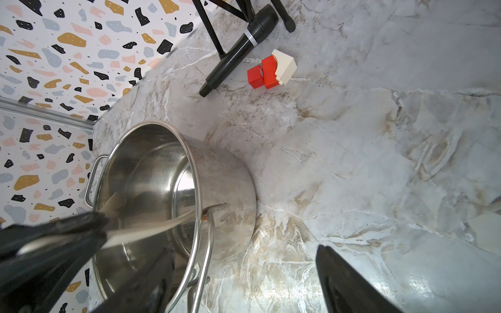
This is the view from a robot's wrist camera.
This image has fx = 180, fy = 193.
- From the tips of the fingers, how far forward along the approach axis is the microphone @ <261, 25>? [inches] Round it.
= 15
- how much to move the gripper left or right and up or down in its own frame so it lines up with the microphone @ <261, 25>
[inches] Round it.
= right by 1, up by 6
